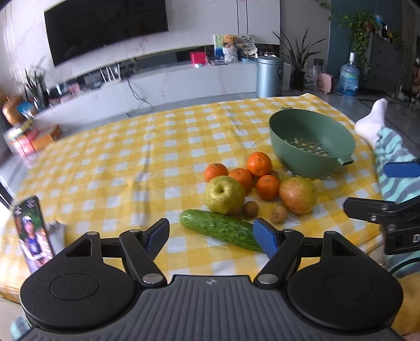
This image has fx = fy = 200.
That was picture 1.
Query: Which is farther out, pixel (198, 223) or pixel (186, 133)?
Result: pixel (186, 133)
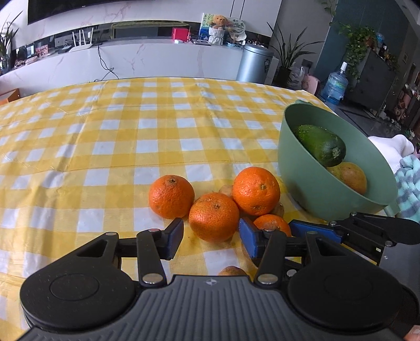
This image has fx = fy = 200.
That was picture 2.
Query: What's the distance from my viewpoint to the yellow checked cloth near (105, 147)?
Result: 0.24 meters
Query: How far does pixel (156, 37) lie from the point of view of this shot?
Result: 1.37 meters
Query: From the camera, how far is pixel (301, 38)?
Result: 1.59 meters
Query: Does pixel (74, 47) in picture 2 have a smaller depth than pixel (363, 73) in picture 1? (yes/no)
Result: yes
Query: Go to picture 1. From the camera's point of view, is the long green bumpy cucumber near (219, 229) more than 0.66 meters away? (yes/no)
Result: no
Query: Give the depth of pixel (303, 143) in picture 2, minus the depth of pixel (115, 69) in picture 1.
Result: -1.38 meters
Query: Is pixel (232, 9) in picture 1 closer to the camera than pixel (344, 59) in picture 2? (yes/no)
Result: yes
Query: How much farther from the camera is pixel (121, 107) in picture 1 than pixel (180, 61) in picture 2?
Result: 0.24 meters
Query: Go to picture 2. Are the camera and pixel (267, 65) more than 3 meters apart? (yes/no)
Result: no
